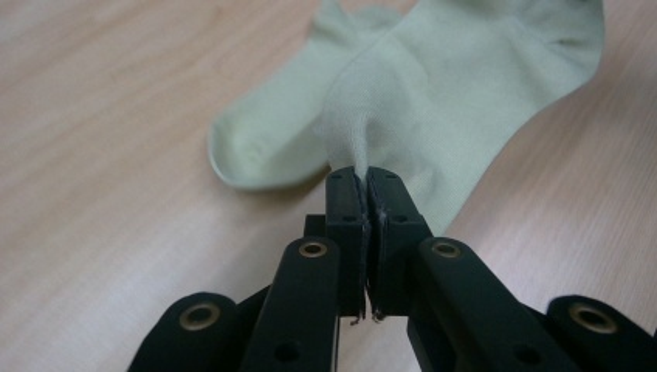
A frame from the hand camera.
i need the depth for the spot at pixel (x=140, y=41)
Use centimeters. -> Approximately 24.8 centimeters
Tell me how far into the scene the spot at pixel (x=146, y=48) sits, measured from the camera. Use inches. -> Approximately 9.6 inches
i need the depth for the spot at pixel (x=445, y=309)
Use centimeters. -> Approximately 6.0 centimeters
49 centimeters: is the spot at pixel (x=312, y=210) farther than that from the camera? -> No
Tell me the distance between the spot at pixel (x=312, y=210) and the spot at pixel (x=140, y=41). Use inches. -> Approximately 7.3 inches
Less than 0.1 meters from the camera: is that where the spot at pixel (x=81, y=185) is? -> No
